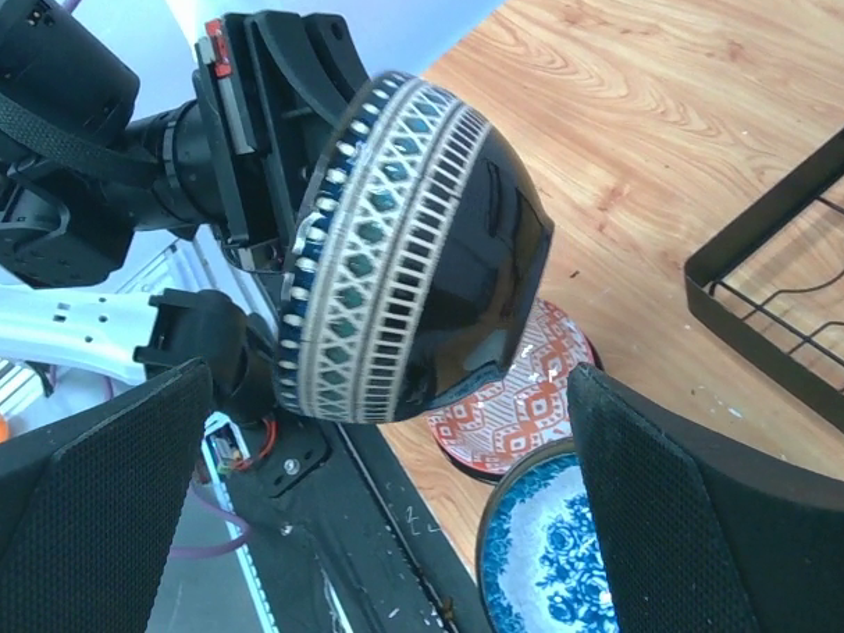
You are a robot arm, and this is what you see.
| lateral correction for the blue floral bowl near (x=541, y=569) (centimetres) | 8.1 to the right |
| depth at the blue floral bowl (centimetres) | 34.6 |
